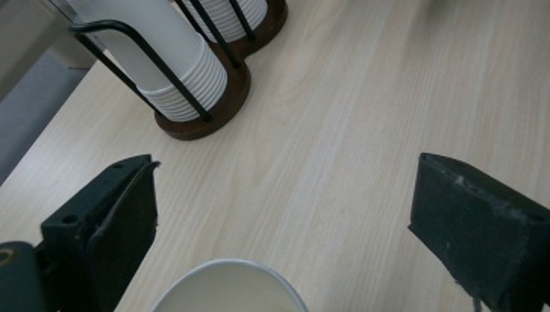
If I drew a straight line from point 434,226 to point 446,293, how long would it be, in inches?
4.8 inches

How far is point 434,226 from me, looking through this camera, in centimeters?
8.4 centimeters

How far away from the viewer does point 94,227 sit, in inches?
2.6 inches

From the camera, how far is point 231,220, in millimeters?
248 millimeters

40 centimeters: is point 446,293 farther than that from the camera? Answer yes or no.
no

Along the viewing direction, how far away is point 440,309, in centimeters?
17.6 centimeters

